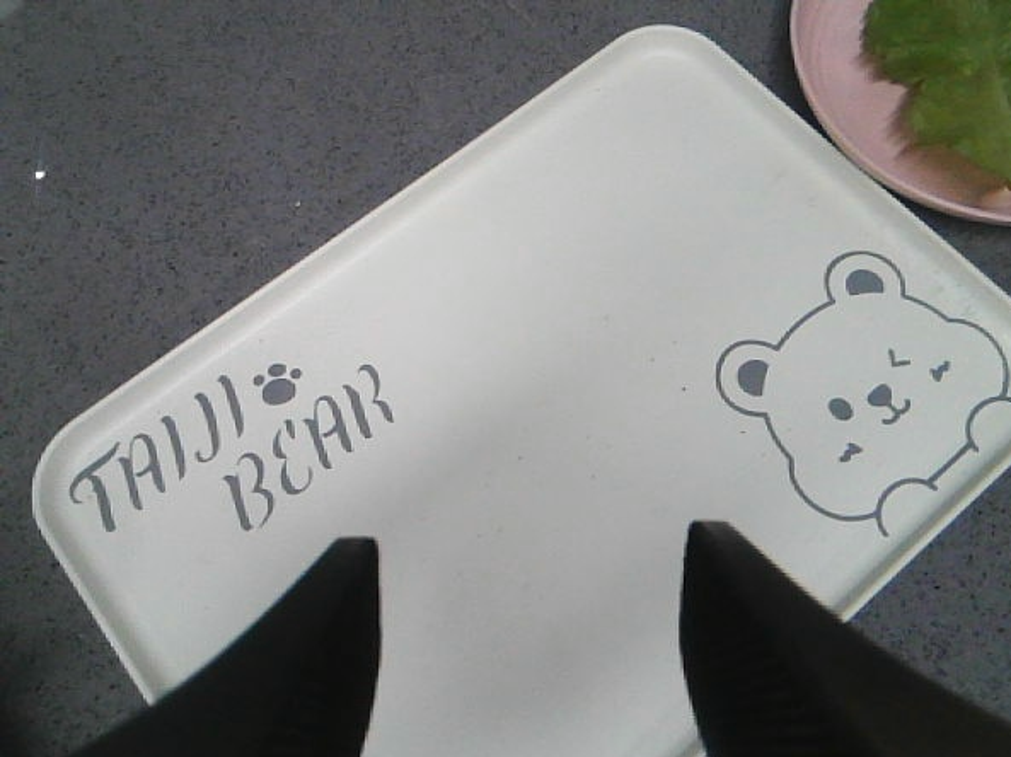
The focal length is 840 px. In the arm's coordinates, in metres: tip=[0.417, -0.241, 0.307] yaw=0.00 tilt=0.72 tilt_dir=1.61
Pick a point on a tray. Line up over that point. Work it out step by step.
Tray: pixel (645, 314)
Where the gripper would land: (529, 641)
Offset right in the picture ≈ 0.052 m
Offset up in the picture ≈ 0.142 m
Picture right, in the arm's axes = (cos(yaw), sin(yaw)) = (cos(0.00), sin(0.00)) = (1.000, 0.000)
Picture up, in the arm's axes = (-sin(yaw), cos(yaw)) = (0.000, 1.000)
Move = offset right · picture right + offset up · picture up = 0.052 · (1.000, 0.000) + 0.142 · (0.000, 1.000) = (0.052, 0.142) m
Target = tip + move = (0.417, -0.241) + (0.052, 0.142) = (0.469, -0.099) m
Length of the move = √(0.052² + 0.142²) = 0.151 m
Lined up to begin with (within 0.02 m)? 0.151 ≥ 0.02, so no
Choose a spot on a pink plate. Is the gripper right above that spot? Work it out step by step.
Pink plate: pixel (855, 103)
Where the gripper would land: (529, 641)
Offset right in the picture ≈ 0.157 m
Offset up in the picture ≈ 0.252 m
Picture right, in the arm's axes = (cos(yaw), sin(yaw)) = (cos(0.00), sin(0.00)) = (1.000, 0.000)
Picture up, in the arm's axes = (-sin(yaw), cos(yaw)) = (0.000, 1.000)
Move = offset right · picture right + offset up · picture up = 0.157 · (1.000, 0.000) + 0.252 · (0.000, 1.000) = (0.157, 0.252) m
Target = tip + move = (0.417, -0.241) + (0.157, 0.252) = (0.574, 0.011) m
Length of the move = √(0.157² + 0.252²) = 0.297 m
Lined up (within 0.02 m)? 0.297 ≥ 0.02, so no
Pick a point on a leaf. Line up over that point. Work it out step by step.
Leaf: pixel (994, 69)
Where the gripper would land: (529, 641)
Offset right in the picture ≈ 0.217 m
Offset up in the picture ≈ 0.258 m
Picture right, in the arm's axes = (cos(yaw), sin(yaw)) = (cos(0.00), sin(0.00)) = (1.000, 0.000)
Picture up, in the arm's axes = (-sin(yaw), cos(yaw)) = (0.000, 1.000)
Move = offset right · picture right + offset up · picture up = 0.217 · (1.000, 0.000) + 0.258 · (0.000, 1.000) = (0.217, 0.258) m
Target = tip + move = (0.417, -0.241) + (0.217, 0.258) = (0.634, 0.017) m
Length of the move = √(0.217² + 0.258²) = 0.337 m
Lined up to begin with (within 0.02 m)? 0.337 ≥ 0.02, so no
